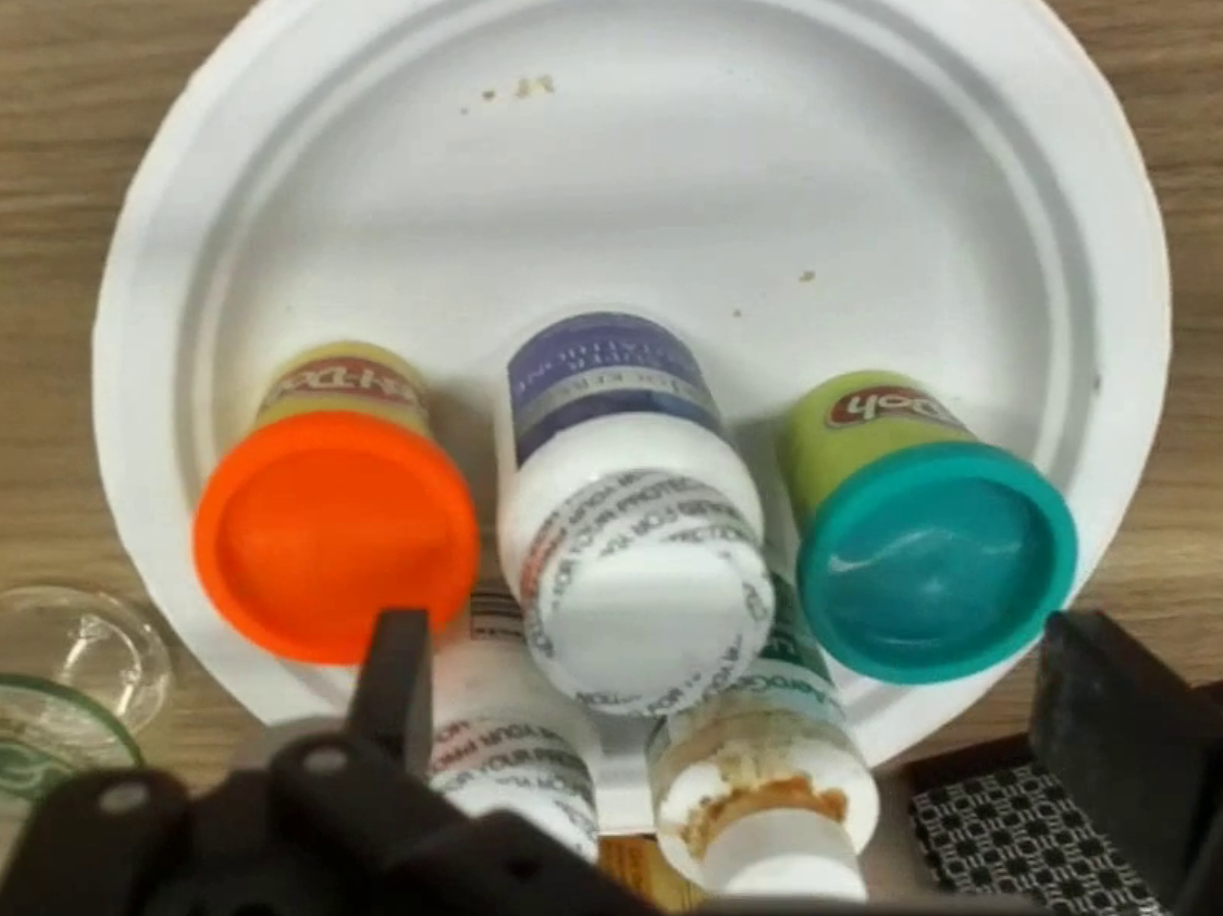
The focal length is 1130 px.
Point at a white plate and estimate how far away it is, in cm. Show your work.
Location: (790, 151)
Edge pixels: (96, 364), (1149, 186)
Size in pixels = √((1149 − 96)² + (364 − 186)²) = 1068 px
True size ≈ 20.5 cm
Depth = focal length × true size / size in pixels = 1130 × 20.5 / 1068 = 21.7 cm
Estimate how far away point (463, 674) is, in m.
0.214
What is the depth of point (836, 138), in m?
0.224
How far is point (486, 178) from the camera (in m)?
0.227
